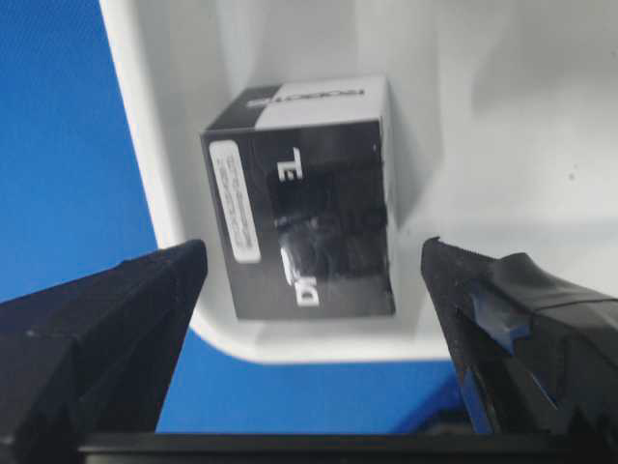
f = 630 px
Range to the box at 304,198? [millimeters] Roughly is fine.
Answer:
163 mm
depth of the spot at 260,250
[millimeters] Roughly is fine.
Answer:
171 mm
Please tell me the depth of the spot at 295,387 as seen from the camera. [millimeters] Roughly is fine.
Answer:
260 mm
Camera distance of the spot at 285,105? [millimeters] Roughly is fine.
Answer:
174 mm
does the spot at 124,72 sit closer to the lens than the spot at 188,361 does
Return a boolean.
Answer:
True
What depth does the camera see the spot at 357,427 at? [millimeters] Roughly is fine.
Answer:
266 mm
